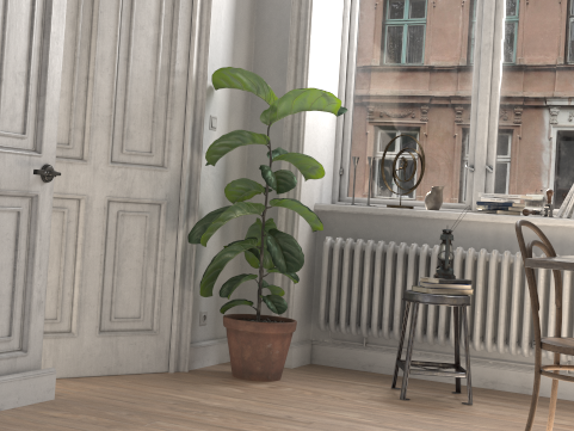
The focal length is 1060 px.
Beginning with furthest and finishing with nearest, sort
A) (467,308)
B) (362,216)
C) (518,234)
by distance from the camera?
(362,216)
(467,308)
(518,234)

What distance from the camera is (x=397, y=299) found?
19.4 feet

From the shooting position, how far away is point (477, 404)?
17.5 feet

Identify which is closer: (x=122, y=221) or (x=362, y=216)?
(x=122, y=221)

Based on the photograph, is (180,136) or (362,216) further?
(362,216)

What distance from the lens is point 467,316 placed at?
5.75 m

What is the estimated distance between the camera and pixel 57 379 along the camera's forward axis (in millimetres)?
5125

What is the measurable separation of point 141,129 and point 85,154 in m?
0.37

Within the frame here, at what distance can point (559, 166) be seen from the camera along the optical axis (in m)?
5.98

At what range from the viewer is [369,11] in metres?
6.45

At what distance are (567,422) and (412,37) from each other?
8.03ft

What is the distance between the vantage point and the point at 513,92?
6.09 m

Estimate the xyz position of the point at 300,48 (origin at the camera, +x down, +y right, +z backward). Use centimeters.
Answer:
(-96, 7, -608)

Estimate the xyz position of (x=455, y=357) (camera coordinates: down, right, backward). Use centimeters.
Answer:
(74, 87, -563)

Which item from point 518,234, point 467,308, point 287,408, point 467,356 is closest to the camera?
point 518,234

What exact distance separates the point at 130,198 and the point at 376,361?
177cm

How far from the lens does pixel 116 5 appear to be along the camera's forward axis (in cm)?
524

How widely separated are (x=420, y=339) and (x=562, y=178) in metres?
1.19

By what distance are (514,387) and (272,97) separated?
202 centimetres

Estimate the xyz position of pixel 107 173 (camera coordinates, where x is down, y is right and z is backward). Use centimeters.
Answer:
(-21, -90, -526)

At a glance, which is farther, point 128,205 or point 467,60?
point 467,60

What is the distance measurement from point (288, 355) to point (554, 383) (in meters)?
1.94

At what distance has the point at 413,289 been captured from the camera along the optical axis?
5516 millimetres
